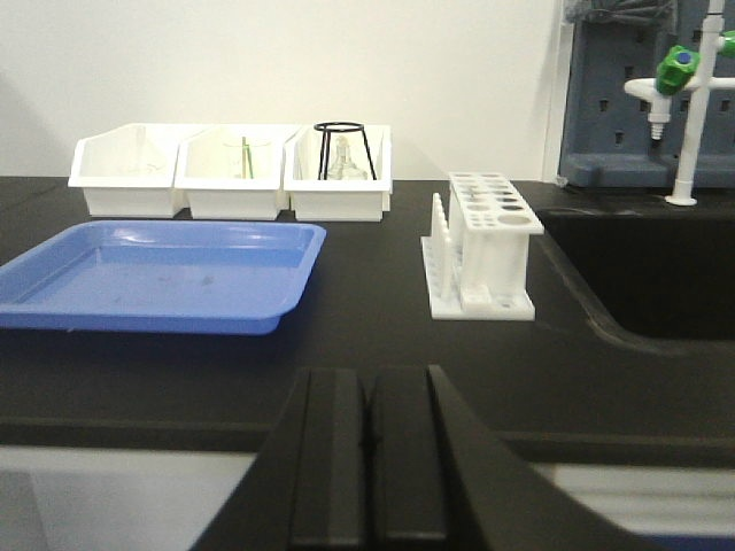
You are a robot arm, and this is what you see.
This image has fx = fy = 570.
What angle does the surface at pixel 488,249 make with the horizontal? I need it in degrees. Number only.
71
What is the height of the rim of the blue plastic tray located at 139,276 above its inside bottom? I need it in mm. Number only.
30
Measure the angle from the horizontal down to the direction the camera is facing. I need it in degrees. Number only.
23
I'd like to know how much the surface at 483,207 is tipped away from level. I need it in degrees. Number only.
0
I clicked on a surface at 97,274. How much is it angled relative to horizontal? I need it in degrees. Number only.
1
